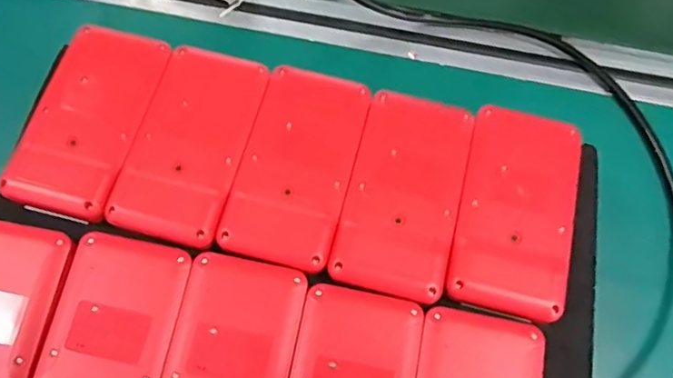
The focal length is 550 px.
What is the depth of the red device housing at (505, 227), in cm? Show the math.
Opposite edges: (541, 117), (504, 314)
Actual size ≈ 11.1 cm
Apparent size = √((541 − 504)² + (314 − 117)²) = 200 px
Depth = focal length × actual size ÷ apparent size = 550 × 11.1 ÷ 200 = 30.5 cm
